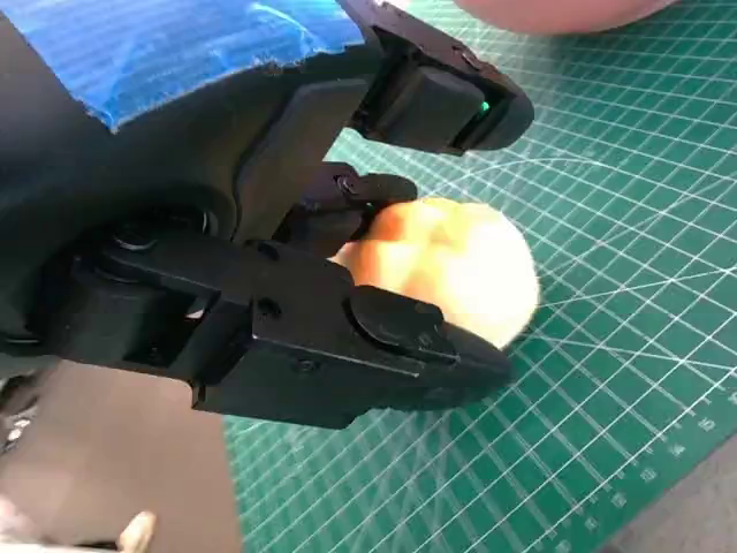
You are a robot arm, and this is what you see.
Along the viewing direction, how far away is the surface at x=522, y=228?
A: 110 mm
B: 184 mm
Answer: B
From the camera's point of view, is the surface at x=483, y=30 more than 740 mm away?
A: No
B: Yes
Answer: A
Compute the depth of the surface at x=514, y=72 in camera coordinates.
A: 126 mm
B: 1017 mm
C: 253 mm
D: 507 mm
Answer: C
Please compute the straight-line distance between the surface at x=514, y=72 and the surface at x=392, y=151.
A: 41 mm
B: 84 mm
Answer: B
